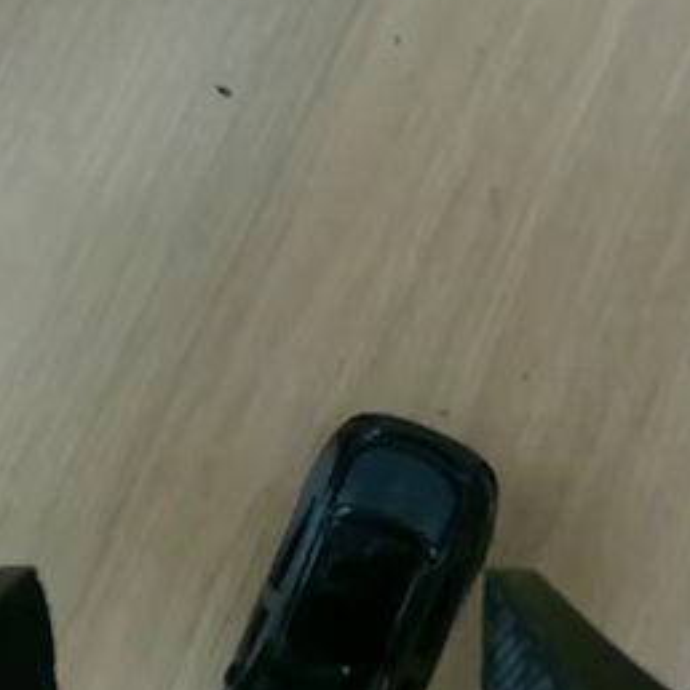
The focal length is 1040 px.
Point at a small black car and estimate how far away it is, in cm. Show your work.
Pixel: (338, 659)
Edge pixels: (256, 607), (428, 679)
Size in the image = √((428 - 256)² + (679 - 607)²) = 186 px
Physical size ≈ 2.7 cm
Distance = focal length × physical size / size in the image = 1040 × 2.7 / 186 = 15.1 cm
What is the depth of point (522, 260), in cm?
16.4
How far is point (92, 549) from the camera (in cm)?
16.9
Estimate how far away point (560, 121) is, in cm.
16.5
